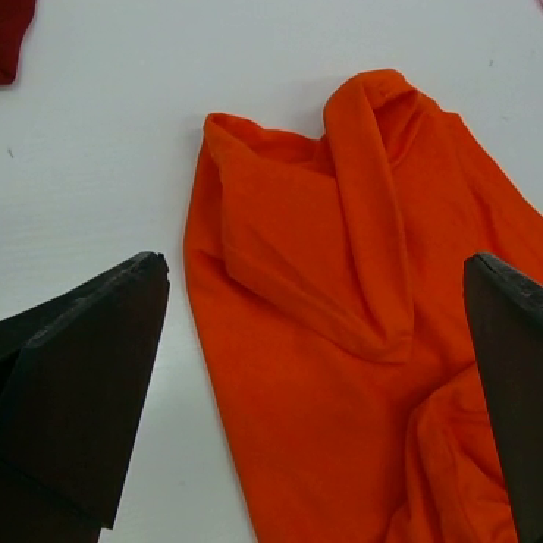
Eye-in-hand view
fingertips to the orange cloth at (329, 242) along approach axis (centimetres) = 12.8
